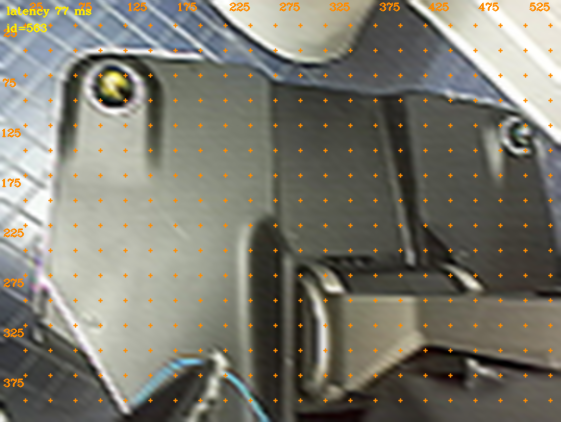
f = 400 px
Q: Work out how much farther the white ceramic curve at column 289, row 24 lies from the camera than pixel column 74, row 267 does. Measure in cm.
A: 39.2 cm
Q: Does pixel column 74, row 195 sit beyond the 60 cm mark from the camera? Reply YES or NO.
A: NO
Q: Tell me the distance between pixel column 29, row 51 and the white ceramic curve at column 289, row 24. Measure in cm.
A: 45.1 cm
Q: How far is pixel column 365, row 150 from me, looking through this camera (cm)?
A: 55.7 cm
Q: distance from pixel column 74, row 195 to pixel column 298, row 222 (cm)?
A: 24.4 cm
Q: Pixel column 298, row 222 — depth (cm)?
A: 48.2 cm
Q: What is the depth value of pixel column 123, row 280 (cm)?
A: 37.0 cm
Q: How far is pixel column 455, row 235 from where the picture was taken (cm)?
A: 51.9 cm
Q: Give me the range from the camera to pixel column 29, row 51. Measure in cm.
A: 66.1 cm
